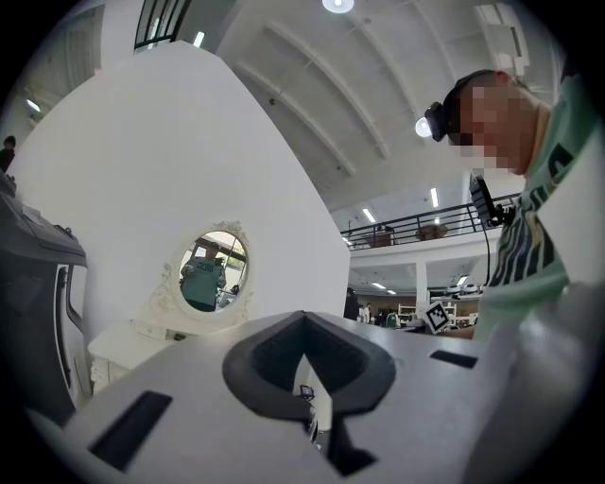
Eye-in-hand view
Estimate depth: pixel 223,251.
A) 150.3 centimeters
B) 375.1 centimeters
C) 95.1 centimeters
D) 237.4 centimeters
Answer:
C
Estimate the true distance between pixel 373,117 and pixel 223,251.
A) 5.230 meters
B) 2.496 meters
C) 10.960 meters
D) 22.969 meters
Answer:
A
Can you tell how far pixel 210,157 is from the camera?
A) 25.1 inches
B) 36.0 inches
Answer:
B
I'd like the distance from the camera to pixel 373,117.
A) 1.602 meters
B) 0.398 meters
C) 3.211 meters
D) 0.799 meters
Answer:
C
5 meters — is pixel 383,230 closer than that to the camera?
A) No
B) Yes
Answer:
B
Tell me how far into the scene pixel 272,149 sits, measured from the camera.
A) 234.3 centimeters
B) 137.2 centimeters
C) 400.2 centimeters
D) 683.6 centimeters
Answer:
B
